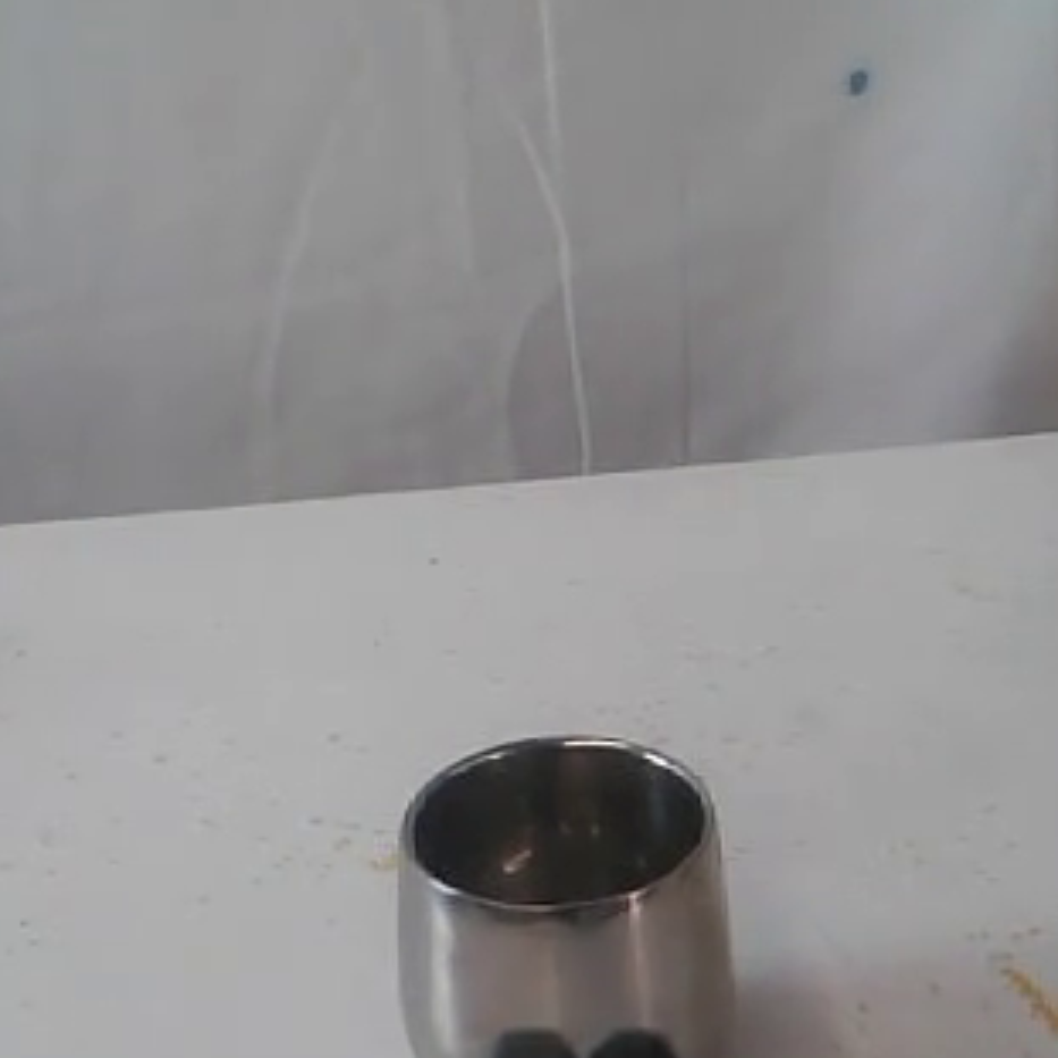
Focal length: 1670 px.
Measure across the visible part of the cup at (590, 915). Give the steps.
True size ≈ 6.7 cm
Endpoints: (398, 937), (723, 901)
Apparent size = √((723 − 398)² + (937 − 901)²) = 327 px
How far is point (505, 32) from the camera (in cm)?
70.1
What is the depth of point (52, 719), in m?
0.571
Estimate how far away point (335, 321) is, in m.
0.757
